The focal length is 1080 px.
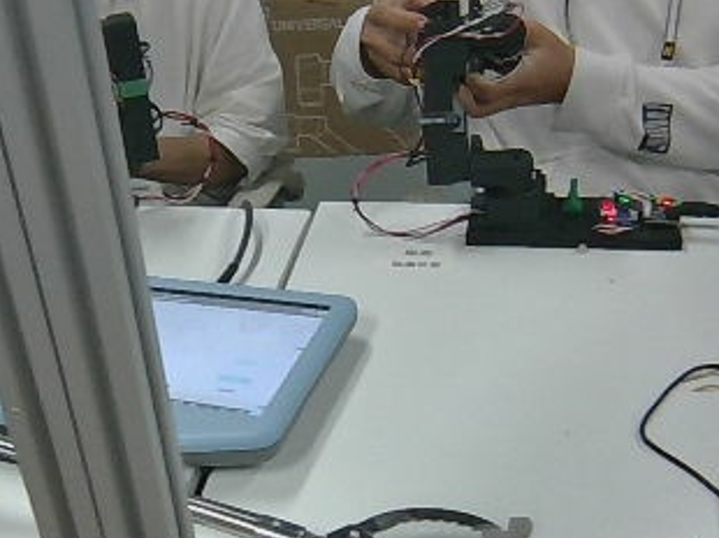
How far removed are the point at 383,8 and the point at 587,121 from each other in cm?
25.6

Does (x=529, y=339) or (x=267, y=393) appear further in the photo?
(x=529, y=339)

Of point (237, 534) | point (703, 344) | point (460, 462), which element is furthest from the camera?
point (703, 344)

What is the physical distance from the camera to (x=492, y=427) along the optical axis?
816 millimetres

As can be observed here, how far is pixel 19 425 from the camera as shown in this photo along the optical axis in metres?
0.409

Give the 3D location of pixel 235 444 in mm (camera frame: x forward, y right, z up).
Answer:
(764, -89, -126)

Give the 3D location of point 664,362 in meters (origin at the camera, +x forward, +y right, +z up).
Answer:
(0.881, 0.242, -0.076)

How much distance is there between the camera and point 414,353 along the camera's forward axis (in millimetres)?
907

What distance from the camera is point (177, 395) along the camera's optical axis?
0.818 meters

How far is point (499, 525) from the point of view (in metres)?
0.723

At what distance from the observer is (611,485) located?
2.486ft

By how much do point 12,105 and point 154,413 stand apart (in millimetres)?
130

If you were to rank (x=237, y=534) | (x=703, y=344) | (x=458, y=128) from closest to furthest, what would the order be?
(x=237, y=534), (x=703, y=344), (x=458, y=128)

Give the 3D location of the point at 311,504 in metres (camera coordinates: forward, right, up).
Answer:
(0.751, -0.033, -0.166)

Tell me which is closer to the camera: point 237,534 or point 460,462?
point 237,534

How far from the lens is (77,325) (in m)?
0.380

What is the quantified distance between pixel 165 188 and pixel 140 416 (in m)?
0.910

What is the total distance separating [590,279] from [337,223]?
26.4 cm

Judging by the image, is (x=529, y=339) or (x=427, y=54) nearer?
(x=529, y=339)

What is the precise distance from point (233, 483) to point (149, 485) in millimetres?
366

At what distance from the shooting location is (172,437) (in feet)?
1.397

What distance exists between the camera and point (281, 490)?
0.765 m

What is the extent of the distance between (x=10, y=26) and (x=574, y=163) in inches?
40.51
